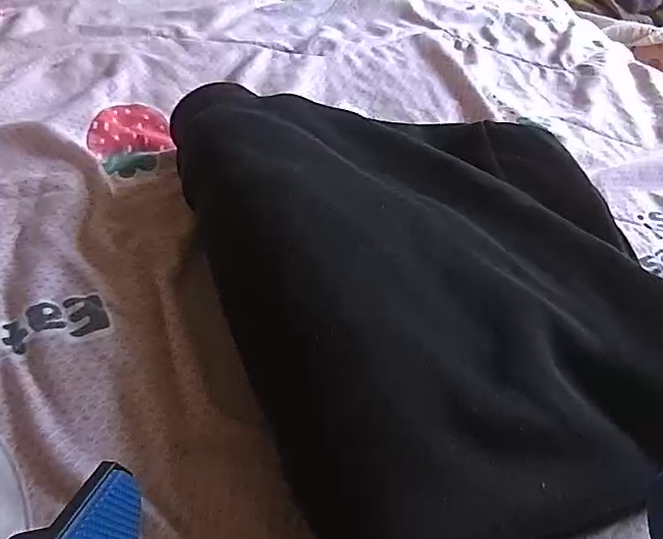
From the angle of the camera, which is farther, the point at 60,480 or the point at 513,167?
the point at 513,167

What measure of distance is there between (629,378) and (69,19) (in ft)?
1.585

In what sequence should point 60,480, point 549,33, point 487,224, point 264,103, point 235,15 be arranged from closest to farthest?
1. point 60,480
2. point 487,224
3. point 264,103
4. point 235,15
5. point 549,33

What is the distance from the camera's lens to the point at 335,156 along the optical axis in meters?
0.289

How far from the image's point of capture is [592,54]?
585 millimetres

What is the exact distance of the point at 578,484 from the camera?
0.638 feet

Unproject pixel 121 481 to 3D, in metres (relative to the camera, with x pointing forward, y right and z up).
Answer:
(0.105, -0.039, -0.038)

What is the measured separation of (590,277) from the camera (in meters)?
0.258

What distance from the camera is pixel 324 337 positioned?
8.13 inches

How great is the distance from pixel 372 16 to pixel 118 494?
20.67 inches

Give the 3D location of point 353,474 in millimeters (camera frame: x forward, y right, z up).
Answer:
(179, 6, -61)

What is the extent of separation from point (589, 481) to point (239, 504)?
12.4cm

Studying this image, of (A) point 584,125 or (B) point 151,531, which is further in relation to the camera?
(A) point 584,125

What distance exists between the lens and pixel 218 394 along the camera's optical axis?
0.243 metres

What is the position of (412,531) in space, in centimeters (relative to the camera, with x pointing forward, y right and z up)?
(16.7, 2.2, -7.5)

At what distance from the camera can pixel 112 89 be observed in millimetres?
391

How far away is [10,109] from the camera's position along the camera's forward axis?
360 mm

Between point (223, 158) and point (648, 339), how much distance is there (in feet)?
0.653

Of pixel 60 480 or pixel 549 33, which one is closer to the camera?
pixel 60 480

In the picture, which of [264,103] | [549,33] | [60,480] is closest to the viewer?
[60,480]

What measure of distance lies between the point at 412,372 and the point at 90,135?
0.260m

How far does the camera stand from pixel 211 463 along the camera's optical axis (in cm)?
22.2
